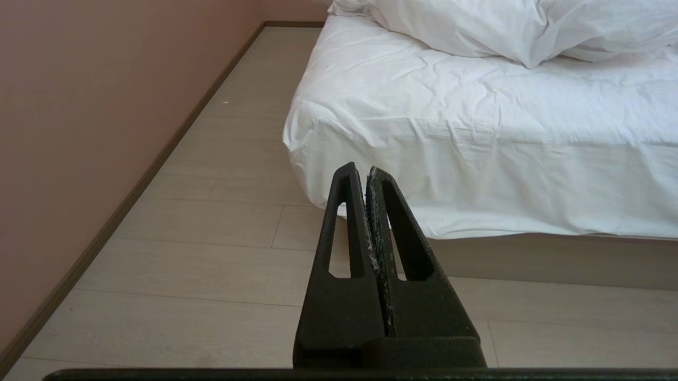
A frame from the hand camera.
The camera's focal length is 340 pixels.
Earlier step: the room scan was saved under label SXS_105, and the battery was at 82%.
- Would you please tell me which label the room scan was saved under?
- The room scan was saved under the label SXS_105.
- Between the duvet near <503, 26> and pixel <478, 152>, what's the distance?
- ~28.3 cm.
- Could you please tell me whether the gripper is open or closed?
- It is closed.
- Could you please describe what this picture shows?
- A black gripper is in the foreground of a room with a pale wood-look floor, a pinkish wall on the left, and a bed with white bedding.
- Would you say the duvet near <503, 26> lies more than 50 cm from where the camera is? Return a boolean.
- True
